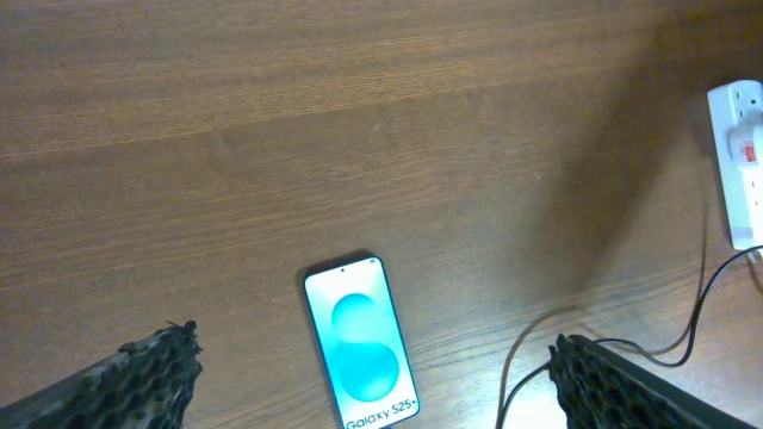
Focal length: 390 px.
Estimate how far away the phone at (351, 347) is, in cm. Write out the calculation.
Actual size ≈ 7.4 cm
Edge pixels: (323, 356), (401, 334)
Size in the image = √((401 − 323)² + (356 − 334)²) = 81 px
Distance = focal length × actual size ÷ size in the image = 390 × 7.4 ÷ 81 = 35.6 cm
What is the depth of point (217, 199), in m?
0.333
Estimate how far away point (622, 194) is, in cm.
44.3
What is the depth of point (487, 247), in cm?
39.7
